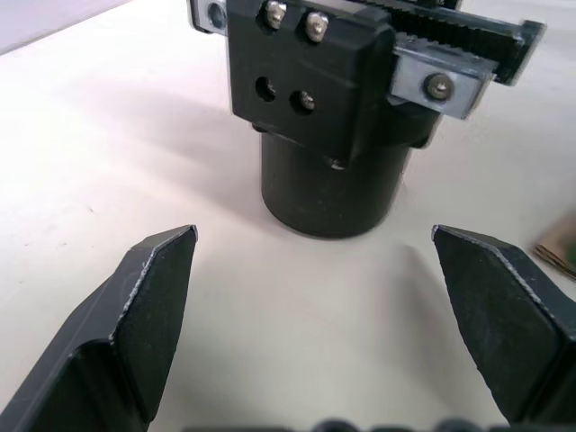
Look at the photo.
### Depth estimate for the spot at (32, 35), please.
0.23 m

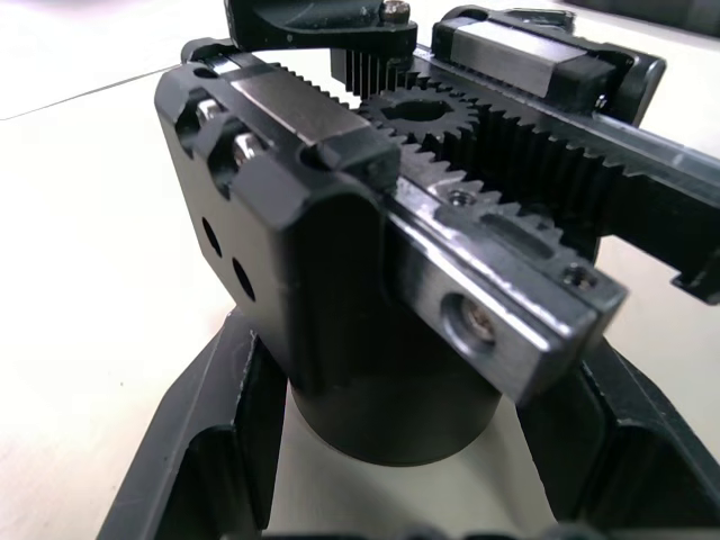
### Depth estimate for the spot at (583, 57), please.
0.07 m

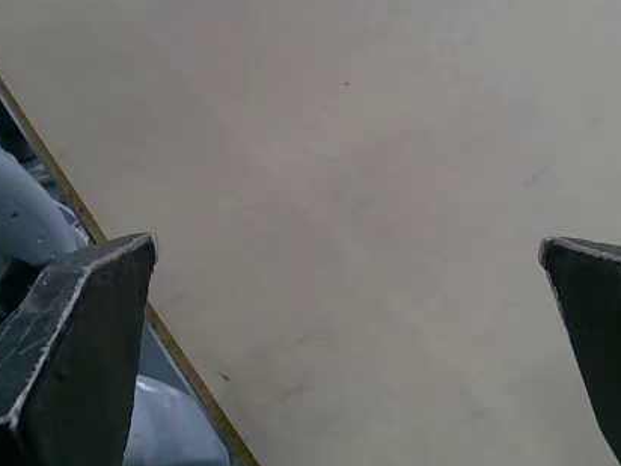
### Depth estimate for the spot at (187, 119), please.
0.19 m

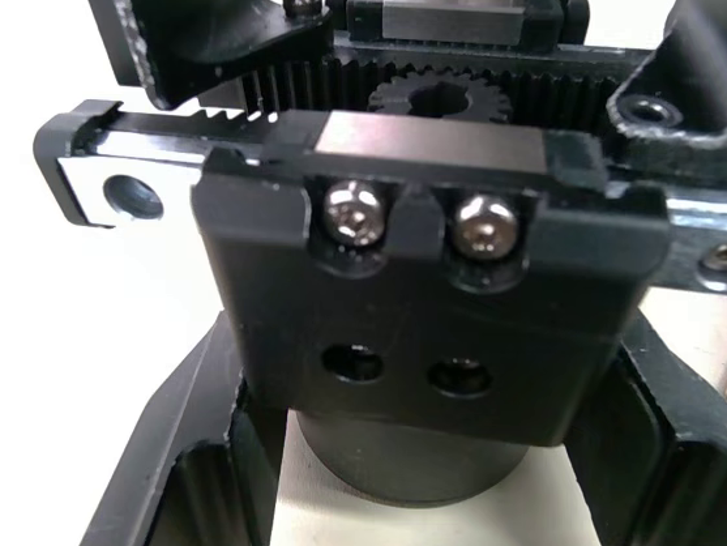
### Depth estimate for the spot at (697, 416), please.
0.06 m

